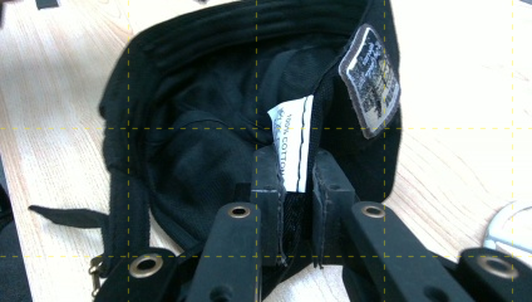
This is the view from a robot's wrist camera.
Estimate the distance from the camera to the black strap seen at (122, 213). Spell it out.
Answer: six inches
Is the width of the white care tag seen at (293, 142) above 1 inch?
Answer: no
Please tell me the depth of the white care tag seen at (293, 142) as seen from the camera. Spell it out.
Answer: four inches
